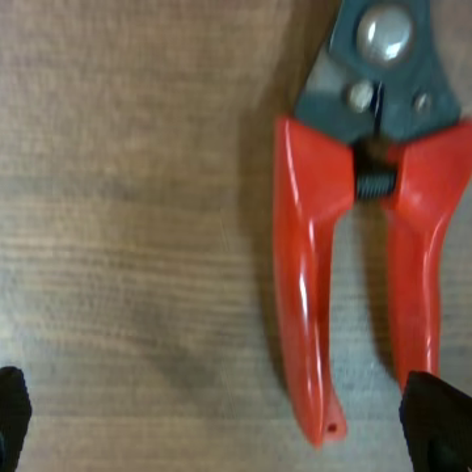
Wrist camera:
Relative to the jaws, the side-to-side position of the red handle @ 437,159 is 2 inches to the right.
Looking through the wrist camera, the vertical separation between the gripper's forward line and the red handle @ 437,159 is 2 inches up.
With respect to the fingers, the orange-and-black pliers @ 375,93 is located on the right.
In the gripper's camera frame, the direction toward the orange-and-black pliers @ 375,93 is up.
